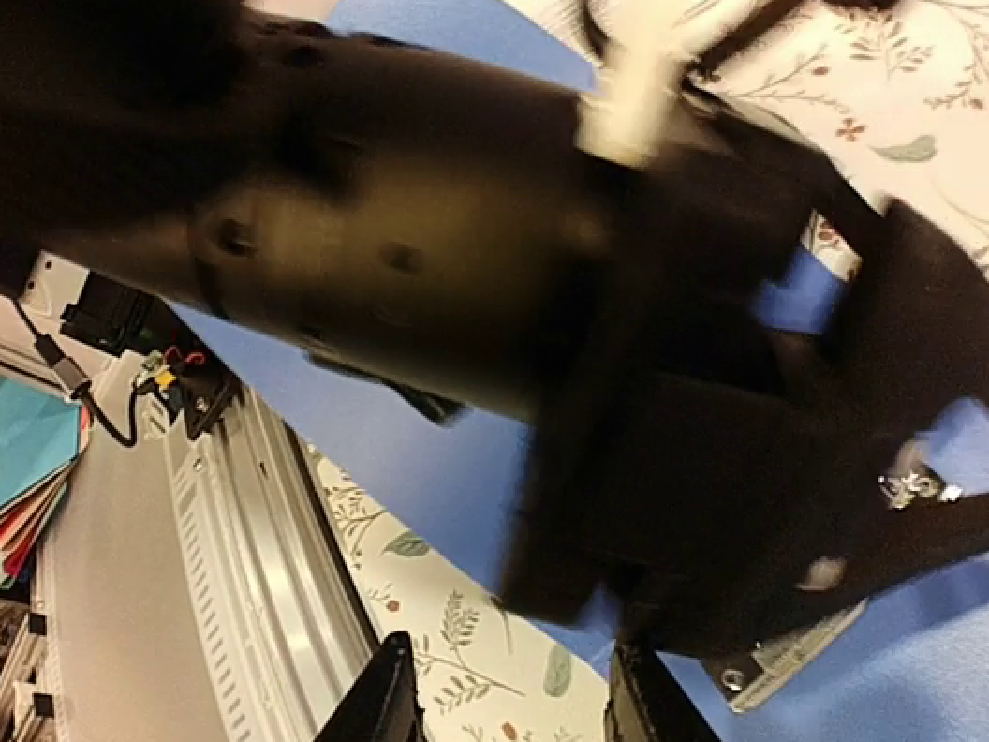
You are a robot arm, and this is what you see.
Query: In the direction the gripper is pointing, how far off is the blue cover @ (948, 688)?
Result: 1.8 cm
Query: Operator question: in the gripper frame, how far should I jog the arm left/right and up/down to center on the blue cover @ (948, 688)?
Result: 13.3 cm right, 7.0 cm down
